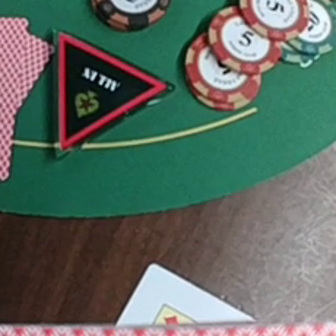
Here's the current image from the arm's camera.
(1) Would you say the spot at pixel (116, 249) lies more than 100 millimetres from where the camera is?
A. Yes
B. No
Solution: A
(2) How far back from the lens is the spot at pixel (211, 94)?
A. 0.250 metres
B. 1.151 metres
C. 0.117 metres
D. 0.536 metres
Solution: A
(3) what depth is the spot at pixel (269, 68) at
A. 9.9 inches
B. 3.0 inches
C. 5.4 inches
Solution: A
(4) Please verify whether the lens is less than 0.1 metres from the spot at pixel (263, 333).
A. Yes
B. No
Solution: A
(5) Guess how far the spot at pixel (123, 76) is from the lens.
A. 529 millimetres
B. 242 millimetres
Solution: B
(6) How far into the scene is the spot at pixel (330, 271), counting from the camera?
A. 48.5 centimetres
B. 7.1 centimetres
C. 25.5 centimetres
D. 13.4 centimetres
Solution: C
